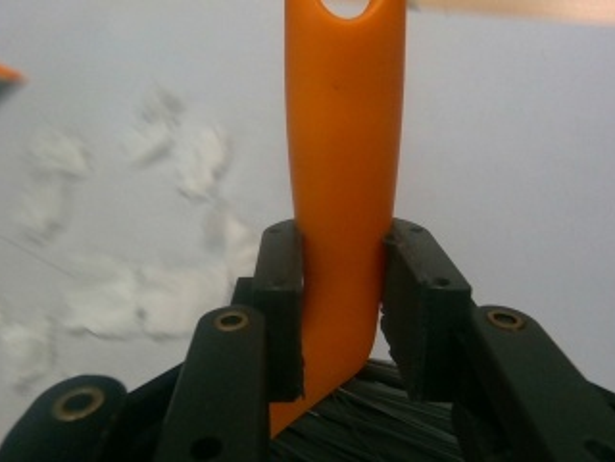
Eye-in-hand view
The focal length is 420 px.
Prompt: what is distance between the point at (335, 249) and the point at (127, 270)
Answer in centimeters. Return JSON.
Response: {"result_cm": 18.8}

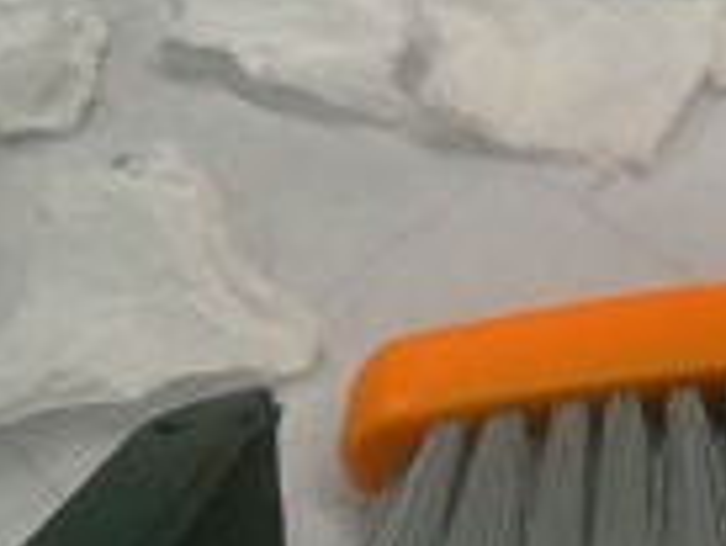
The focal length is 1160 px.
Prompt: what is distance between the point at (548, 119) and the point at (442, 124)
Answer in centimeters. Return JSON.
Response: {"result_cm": 1.9}

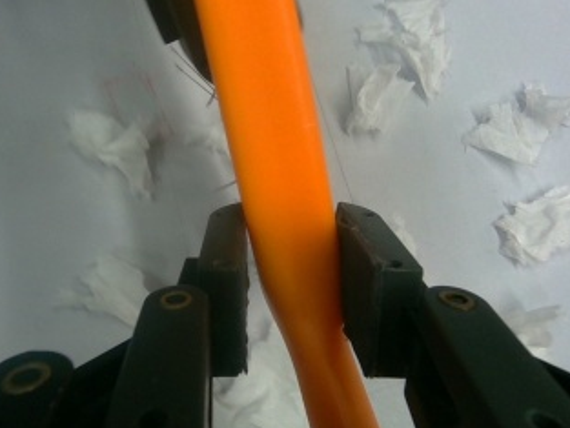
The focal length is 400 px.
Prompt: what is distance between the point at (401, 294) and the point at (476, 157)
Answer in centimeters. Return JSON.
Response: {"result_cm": 19.7}

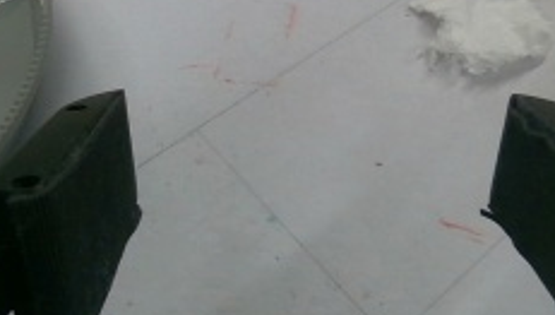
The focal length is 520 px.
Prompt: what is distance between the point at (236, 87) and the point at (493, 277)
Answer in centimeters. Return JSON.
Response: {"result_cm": 10.6}

